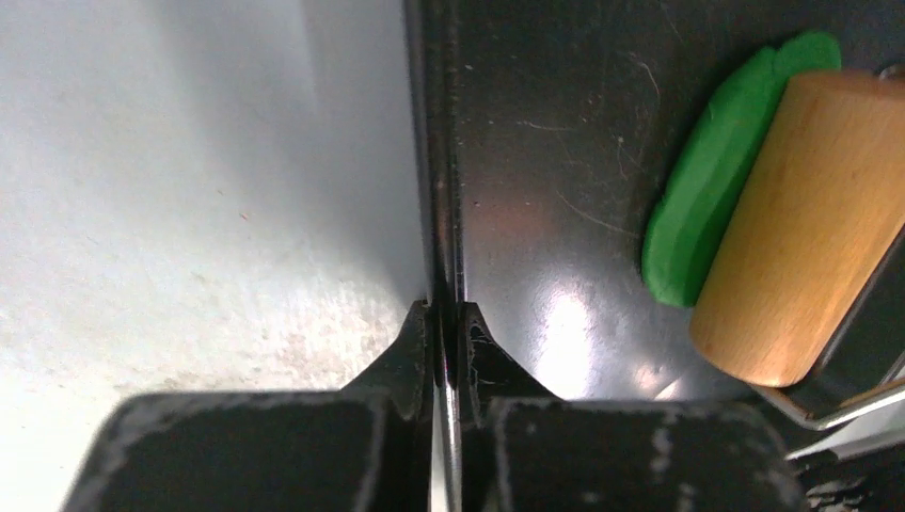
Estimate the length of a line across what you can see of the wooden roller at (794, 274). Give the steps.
Real size ≈ 9.7 cm
Edge pixels: (749, 382), (877, 79)
Apparent size = √((877 - 749)² + (382 - 79)²) = 329 px
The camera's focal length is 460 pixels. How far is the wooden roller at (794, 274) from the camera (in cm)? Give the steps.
Distance = focal length × real size / apparent size = 460 × 9.7 / 329 = 13.6 cm
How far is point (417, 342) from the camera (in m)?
0.105
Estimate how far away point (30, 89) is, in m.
0.091
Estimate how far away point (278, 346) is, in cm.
14.3
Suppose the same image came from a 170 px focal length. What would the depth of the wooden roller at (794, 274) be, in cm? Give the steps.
Distance = focal length × real size / apparent size = 170 × 9.7 / 329 = 5.0 cm
